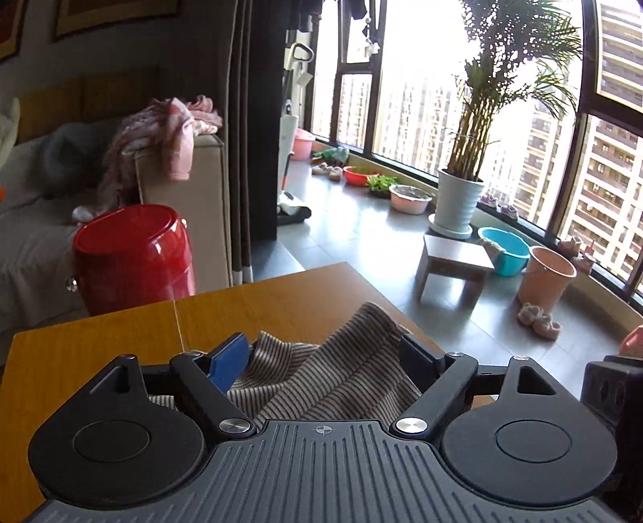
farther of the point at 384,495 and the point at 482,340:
point at 482,340
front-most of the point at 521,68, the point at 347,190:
point at 521,68
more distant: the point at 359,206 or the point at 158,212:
point at 359,206
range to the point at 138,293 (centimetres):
45.6
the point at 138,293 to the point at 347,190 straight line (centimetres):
232.2
